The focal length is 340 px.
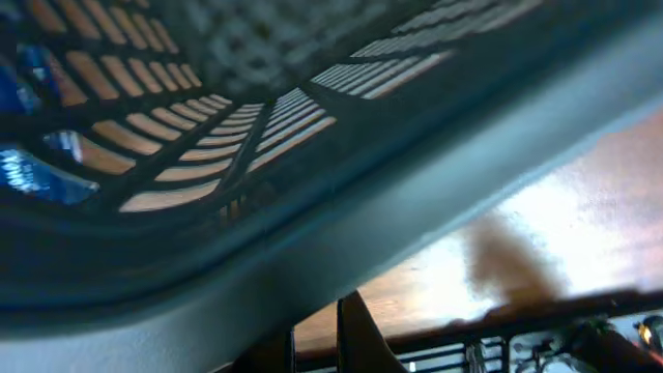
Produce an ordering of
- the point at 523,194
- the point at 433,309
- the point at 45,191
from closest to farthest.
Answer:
the point at 45,191 < the point at 523,194 < the point at 433,309

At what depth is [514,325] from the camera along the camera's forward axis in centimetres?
39.8

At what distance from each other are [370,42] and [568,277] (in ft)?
1.165

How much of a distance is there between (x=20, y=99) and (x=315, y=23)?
0.809 feet

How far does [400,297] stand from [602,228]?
0.246 m

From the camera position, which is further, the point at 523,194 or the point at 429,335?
the point at 429,335

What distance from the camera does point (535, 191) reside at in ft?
1.190

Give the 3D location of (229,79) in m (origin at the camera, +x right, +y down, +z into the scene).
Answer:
(-0.088, -0.093, 0.287)

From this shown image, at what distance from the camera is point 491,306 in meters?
0.395

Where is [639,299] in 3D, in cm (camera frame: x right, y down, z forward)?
(38.2, 14.0, 41.4)

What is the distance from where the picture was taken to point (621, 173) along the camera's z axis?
14.46 inches

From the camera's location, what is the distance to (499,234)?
0.372m

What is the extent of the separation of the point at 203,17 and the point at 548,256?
431 mm

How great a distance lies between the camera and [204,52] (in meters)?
0.280

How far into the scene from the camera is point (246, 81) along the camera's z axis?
0.944ft

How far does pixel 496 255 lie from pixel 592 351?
0.468 feet

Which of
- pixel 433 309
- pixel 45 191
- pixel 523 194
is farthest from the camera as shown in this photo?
pixel 433 309

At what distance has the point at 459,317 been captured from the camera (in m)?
0.395

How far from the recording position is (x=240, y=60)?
282mm

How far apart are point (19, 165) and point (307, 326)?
0.982 feet

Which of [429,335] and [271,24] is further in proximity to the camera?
[429,335]

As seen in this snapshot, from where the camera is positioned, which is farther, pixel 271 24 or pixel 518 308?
pixel 518 308

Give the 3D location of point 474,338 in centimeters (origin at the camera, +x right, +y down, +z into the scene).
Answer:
(16.7, 17.6, 39.0)
